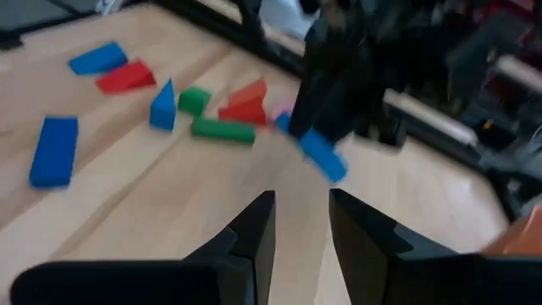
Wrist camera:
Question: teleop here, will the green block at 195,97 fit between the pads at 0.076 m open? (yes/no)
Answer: yes

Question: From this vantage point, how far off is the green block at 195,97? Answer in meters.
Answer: 0.329 m

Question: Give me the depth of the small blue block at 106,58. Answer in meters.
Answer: 0.327 m

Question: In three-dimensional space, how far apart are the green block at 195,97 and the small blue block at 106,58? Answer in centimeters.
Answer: 11.7 cm

